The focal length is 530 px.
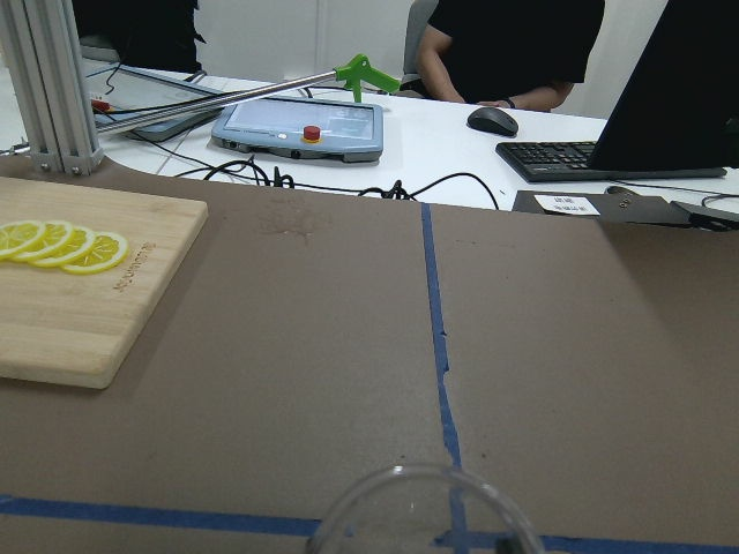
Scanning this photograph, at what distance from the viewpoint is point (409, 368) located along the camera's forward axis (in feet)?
1.359

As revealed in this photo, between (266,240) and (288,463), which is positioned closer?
(288,463)

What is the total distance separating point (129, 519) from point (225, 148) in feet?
2.385

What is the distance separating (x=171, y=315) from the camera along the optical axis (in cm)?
43.2

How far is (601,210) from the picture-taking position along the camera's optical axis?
0.739 meters

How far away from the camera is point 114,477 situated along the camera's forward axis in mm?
317

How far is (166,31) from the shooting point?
1.360 meters

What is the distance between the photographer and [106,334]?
15.17 inches

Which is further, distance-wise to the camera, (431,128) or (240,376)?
(431,128)

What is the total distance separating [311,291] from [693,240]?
0.462m

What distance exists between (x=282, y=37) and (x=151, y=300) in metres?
2.181

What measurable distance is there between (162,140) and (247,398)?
2.247ft

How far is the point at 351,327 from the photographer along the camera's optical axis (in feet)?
1.459

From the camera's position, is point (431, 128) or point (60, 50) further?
point (431, 128)

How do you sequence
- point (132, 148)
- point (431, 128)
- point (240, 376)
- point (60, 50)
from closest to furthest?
point (240, 376)
point (60, 50)
point (132, 148)
point (431, 128)

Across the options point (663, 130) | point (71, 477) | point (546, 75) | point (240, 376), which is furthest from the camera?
point (546, 75)

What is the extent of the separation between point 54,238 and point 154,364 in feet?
0.515

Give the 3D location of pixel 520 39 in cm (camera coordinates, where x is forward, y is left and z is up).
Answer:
(152.2, -42.6, 67.2)

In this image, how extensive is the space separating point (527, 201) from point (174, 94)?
2.276 feet

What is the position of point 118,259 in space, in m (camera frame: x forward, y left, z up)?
(0.450, 0.213, 0.014)

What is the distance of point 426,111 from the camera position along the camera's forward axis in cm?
118.2

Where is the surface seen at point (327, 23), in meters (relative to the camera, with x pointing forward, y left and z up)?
(2.290, 0.187, 1.080)

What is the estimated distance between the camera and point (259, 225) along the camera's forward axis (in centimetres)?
55.3
